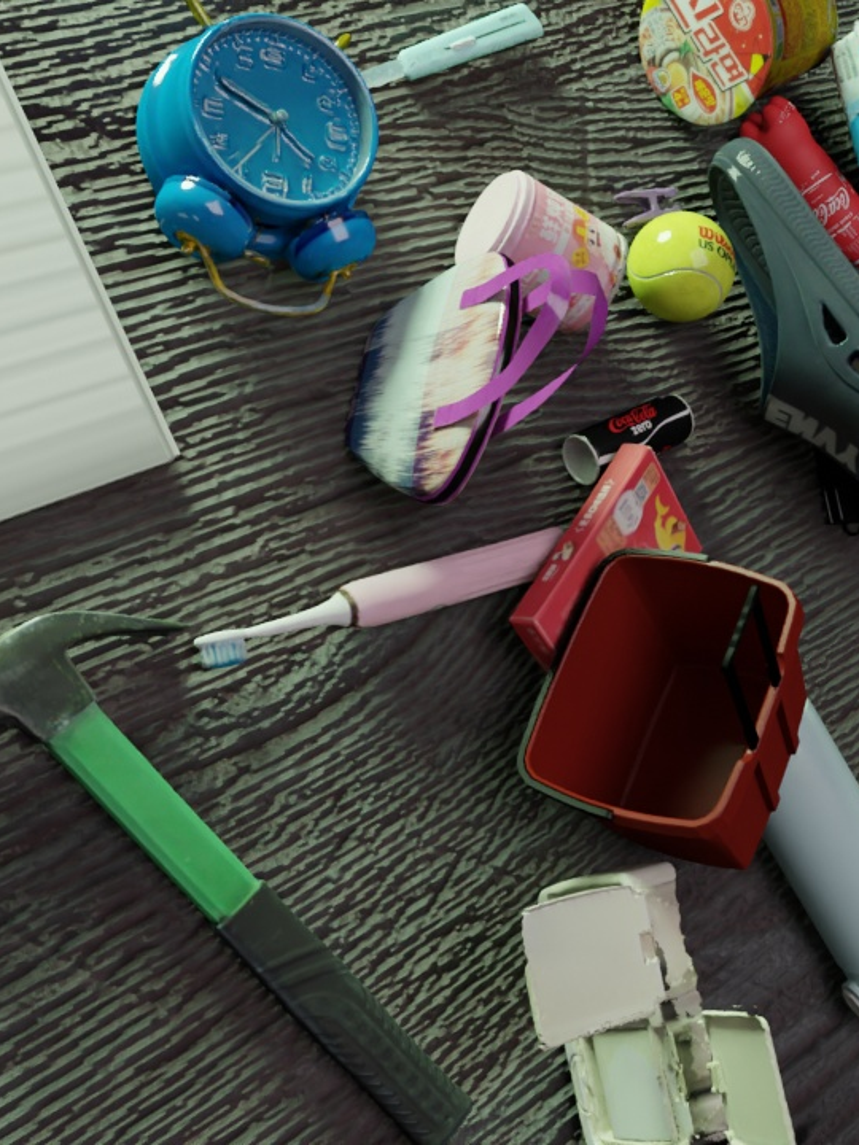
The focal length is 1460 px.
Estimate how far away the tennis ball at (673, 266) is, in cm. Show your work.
Opposite edges: (680, 210), (680, 323)
True size parallel to the image plane ≈ 6.8 cm
Size in the image = 323 - 210 = 113 px
Distance from the camera = focal length · true size / size in the image = 1460 · 6.8 / 113 = 87.9 cm
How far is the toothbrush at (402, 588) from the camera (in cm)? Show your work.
Opposite edges: (193, 647), (553, 548)
True size parallel to the image plane ≈ 19.3 cm
Size in the image = √((553 - 193)² + (647 - 548)²) = 373 px
Distance from the camera = focal length · true size / size in the image = 1460 · 19.3 / 373 = 75.5 cm
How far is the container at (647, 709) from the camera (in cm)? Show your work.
Opposite edges: (732, 564), (632, 841)
True size parallel to the image plane ≈ 14.8 cm
Size in the image = √((732 - 632)² + (841 - 564)²) = 294 px
Distance from the camera = focal length · true size / size in the image = 1460 · 14.8 / 294 = 73.5 cm
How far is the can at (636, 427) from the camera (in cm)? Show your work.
Opposite edges: (564, 467), (691, 409)
True size parallel to the image plane ≈ 8.2 cm
Size in the image = √((691 - 564)² + (467 - 409)²) = 140 px
Distance from the camera = focal length · true size / size in the image = 1460 · 8.2 / 140 = 85.5 cm
